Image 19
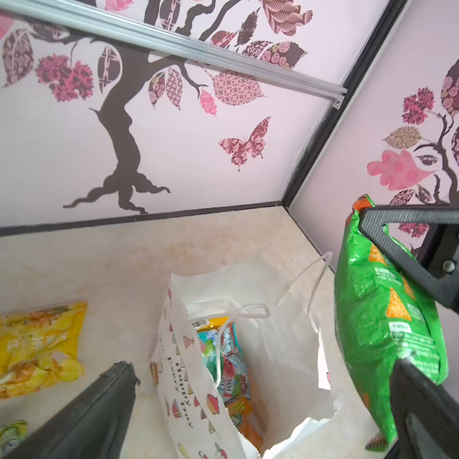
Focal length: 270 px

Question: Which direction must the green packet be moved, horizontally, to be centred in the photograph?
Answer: left

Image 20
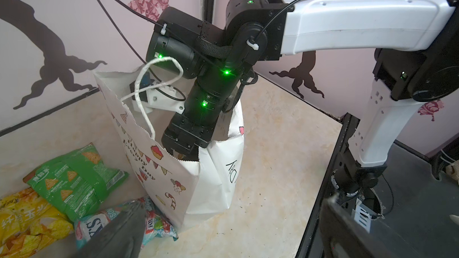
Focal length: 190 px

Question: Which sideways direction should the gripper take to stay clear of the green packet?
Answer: right

